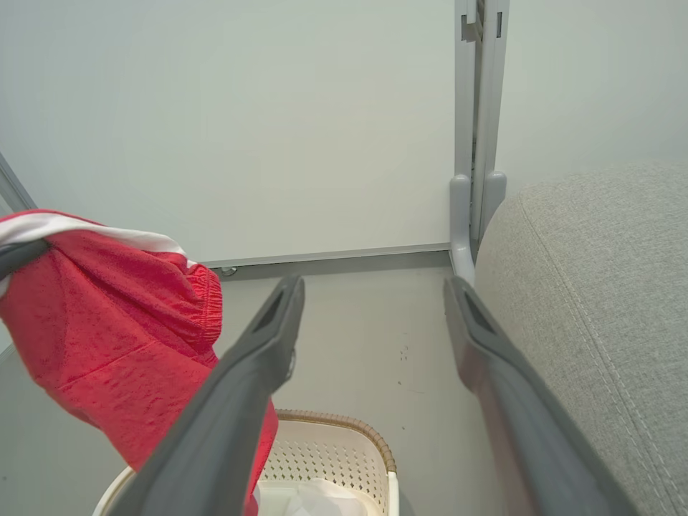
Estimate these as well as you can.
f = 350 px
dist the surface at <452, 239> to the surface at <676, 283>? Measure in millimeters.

Roughly 528 mm in a straight line.

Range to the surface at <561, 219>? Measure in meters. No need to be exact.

Depth: 0.33 m.

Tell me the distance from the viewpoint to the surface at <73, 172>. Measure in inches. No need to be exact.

It's 30 in away.

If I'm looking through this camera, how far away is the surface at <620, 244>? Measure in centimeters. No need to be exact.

Depth: 28 cm.

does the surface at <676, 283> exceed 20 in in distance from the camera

no

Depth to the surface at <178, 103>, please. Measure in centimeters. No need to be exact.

I'd estimate 66 cm.

